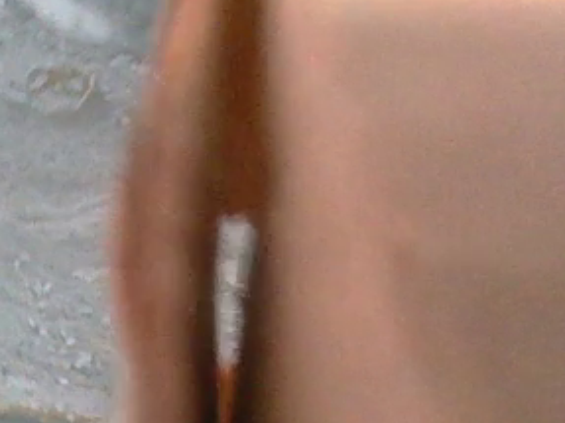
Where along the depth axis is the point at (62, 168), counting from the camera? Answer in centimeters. 26.2 cm
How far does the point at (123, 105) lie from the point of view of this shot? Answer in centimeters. 26.9 cm
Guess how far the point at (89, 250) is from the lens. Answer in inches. 10.2 in
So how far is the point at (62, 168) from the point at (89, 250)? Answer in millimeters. 29 mm
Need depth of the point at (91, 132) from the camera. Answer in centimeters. 26.5 cm
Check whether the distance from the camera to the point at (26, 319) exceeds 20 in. no
